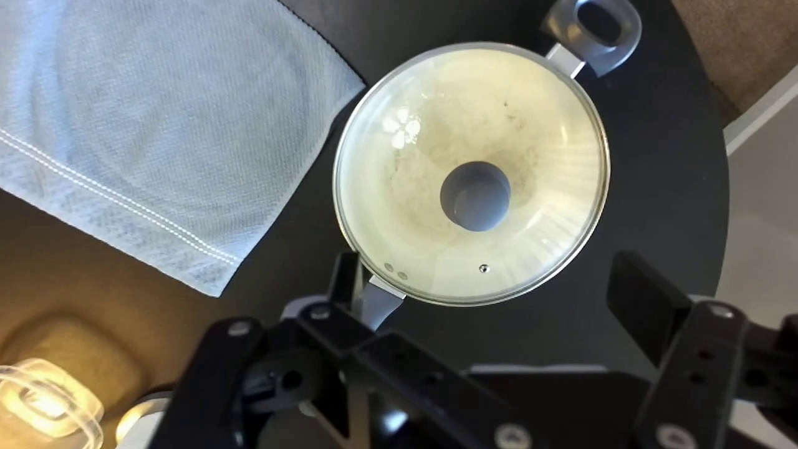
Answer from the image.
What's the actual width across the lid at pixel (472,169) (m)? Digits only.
0.27
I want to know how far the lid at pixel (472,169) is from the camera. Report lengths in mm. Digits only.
410
